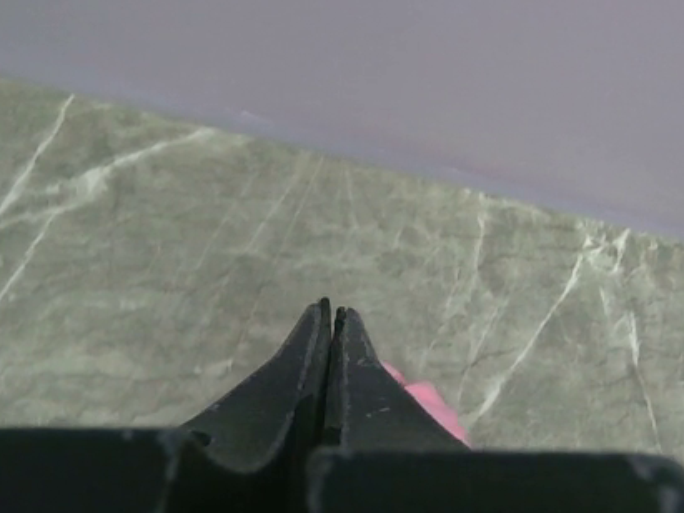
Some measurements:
camera depth of pixel 603,323 (cm)	37.7
lens-to-pixel 90,85 distance (cm)	31.7
pixel 546,5 to pixel 90,85 straight line (cm)	21.4
pixel 546,5 depth value (cm)	25.9
pixel 215,204 to pixel 603,323 straight line (cm)	23.2
farthest of pixel 215,204 and pixel 578,40	pixel 215,204
